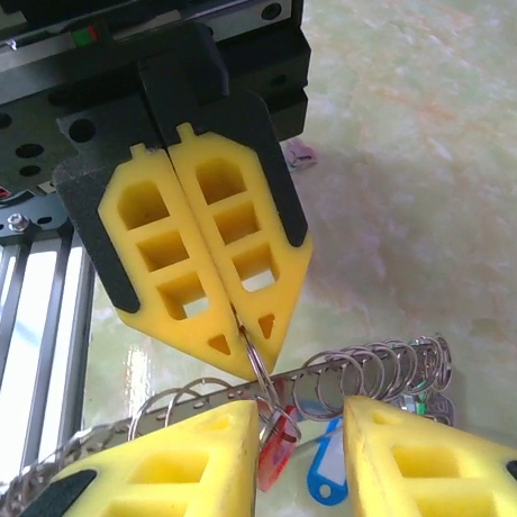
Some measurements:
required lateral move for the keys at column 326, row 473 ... right
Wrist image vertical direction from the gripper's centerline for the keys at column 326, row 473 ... down
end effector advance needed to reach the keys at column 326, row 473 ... 7.8 cm
